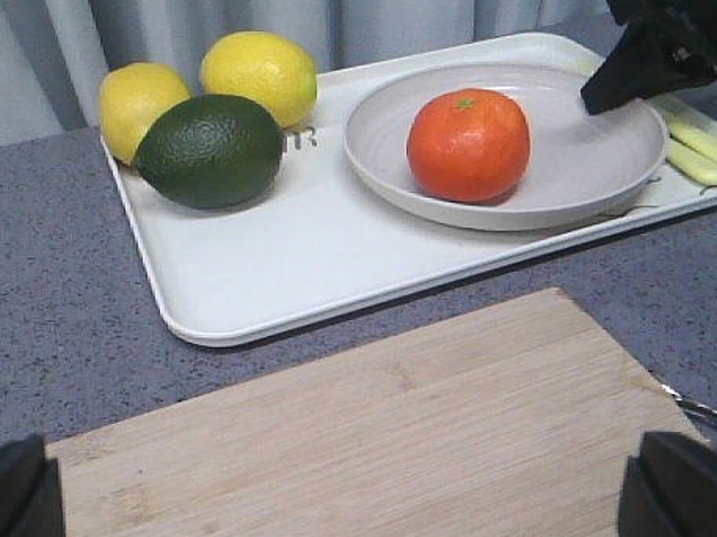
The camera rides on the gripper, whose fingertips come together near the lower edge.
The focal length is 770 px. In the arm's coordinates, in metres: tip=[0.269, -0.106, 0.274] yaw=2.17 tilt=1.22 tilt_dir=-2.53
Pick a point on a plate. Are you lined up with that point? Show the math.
Plate: pixel (592, 164)
Where the gripper would land, going straight down: below the image
Error right in the image ≈ 0.163 m
Error up in the image ≈ 0.368 m
Image right, in the arm's axes = (cos(yaw), sin(yaw)) = (cos(2.17), sin(2.17)) = (-0.564, 0.826)
Image up, in the arm's axes = (-sin(yaw), cos(yaw)) = (-0.826, -0.564)
Move = error right · image right + error up · image up = 0.163 · (-0.564, 0.826) + 0.368 · (-0.826, -0.564) = (-0.396, -0.073) m
Target = tip + move = (0.269, -0.106) + (-0.396, -0.073) = (-0.127, -0.179) m
Distance to move = √((-0.396)² + (-0.073)²) = 0.403 m
Lined up (within 0.02 m)? 0.403 ≥ 0.02, so no
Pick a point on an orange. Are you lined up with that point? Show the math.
Orange: pixel (469, 135)
Where the gripper would land, going straight down: below the image
Error right in the image ≈ 0.075 m
Error up in the image ≈ 0.326 m
Image right, in the arm's axes = (cos(yaw), sin(yaw)) = (cos(2.17), sin(2.17)) = (-0.564, 0.826)
Image up, in the arm's axes = (-sin(yaw), cos(yaw)) = (-0.826, -0.564)
Move = error right · image right + error up · image up = 0.075 · (-0.564, 0.826) + 0.326 · (-0.826, -0.564) = (-0.312, -0.122) m
Target = tip + move = (0.269, -0.106) + (-0.312, -0.122) = (-0.043, -0.228) m
Distance to move = √((-0.312)² + (-0.122)²) = 0.335 m
Lined up (within 0.02 m)? 0.335 ≥ 0.02, so no
